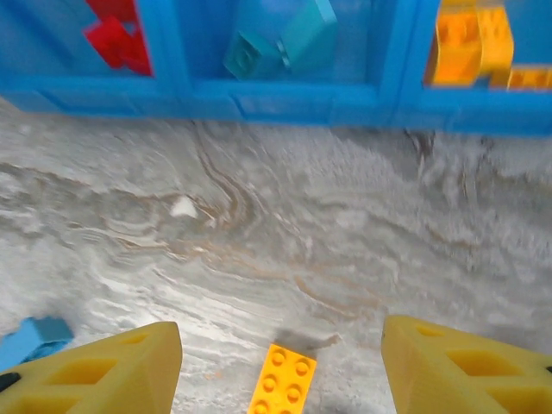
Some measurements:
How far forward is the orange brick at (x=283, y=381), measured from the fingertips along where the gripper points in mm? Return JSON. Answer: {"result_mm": 76}
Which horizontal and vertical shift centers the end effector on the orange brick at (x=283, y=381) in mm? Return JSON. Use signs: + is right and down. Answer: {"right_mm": 3, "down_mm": 119}
